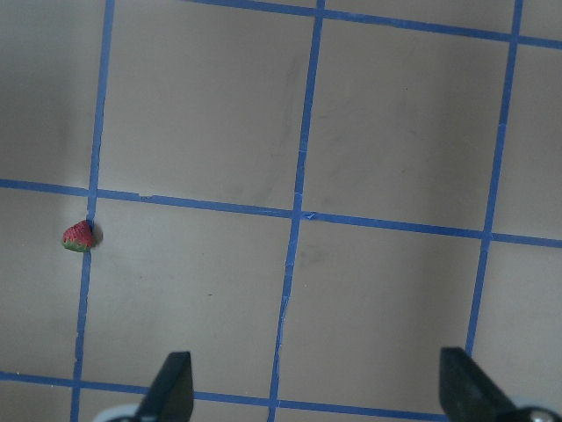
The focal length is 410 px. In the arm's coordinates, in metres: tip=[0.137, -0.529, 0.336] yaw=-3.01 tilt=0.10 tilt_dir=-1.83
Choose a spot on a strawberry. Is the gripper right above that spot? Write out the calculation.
Strawberry: pixel (76, 237)
Spot straight below the gripper: (285, 256)
Error right in the picture ≈ -0.236 m
Error up in the picture ≈ 0.032 m
Picture right, in the arm's axes = (cos(yaw), sin(yaw)) = (cos(-3.01), sin(-3.01)) = (-0.991, -0.131)
Picture up, in the arm's axes = (-sin(yaw), cos(yaw)) = (0.131, -0.991)
Move = error right × picture right + error up × picture up = -0.236 × (-0.991, -0.131) + 0.032 × (0.131, -0.991) = (0.238, -0.001) m
New position = tip + move = (0.137, -0.529) + (0.238, -0.001) = (0.375, -0.530) m
Length of the move = √(0.238² + (-0.001)²) = 0.238 m
Lined up (within 0.02 m)? 0.238 ≥ 0.02, so no
